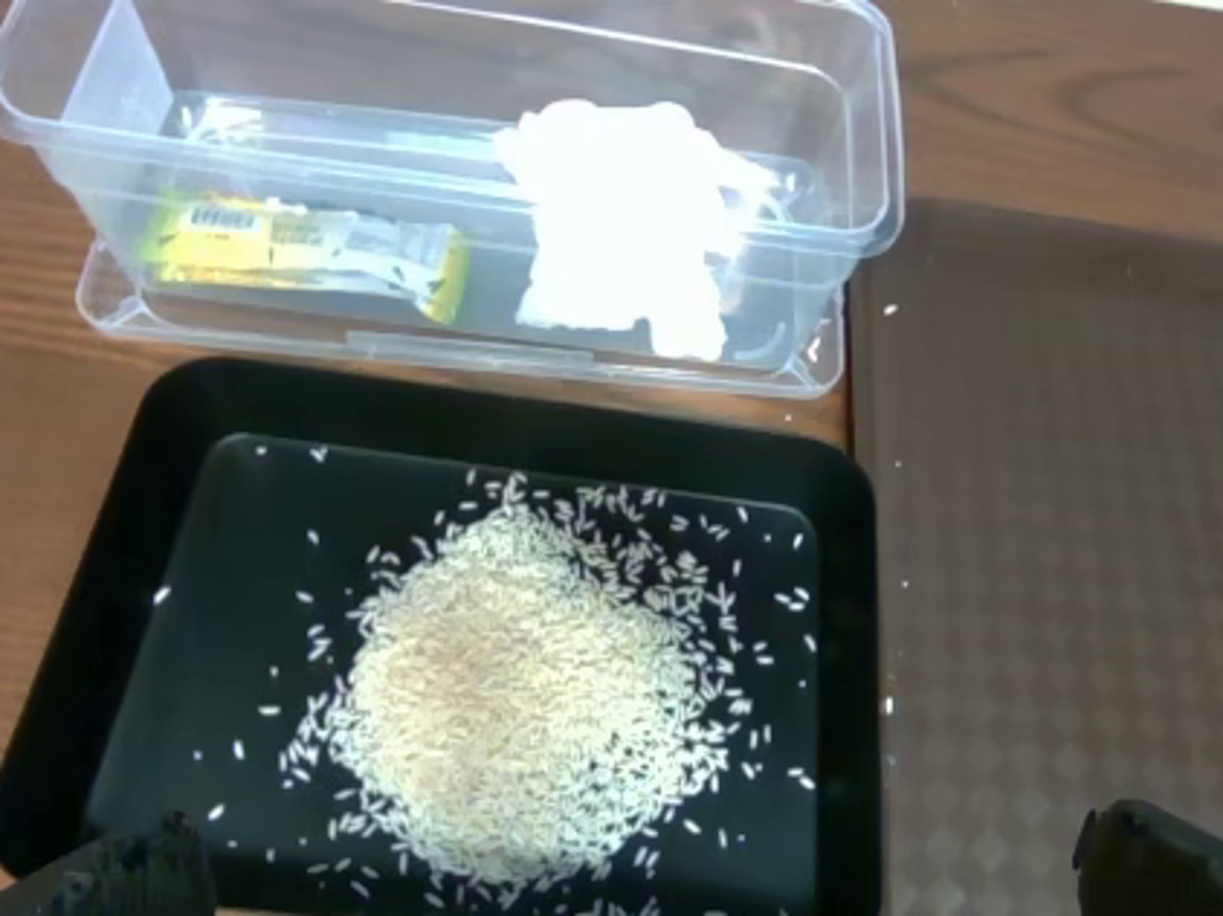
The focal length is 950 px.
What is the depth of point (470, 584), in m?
0.358
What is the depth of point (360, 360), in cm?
39.8
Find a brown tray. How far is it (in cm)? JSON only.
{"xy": [1215, 627], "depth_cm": 39.0}
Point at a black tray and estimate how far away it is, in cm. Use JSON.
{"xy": [184, 618], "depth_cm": 34.2}
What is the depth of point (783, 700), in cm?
35.6
